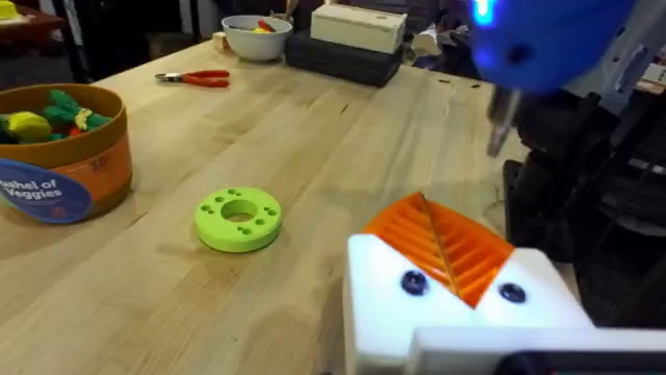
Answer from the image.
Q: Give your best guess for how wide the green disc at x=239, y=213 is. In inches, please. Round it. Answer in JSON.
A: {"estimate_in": 3}
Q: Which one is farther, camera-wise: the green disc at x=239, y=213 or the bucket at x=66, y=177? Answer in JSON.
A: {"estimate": "green disc"}
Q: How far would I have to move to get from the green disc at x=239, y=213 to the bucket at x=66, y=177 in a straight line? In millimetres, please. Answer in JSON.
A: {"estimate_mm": 163}
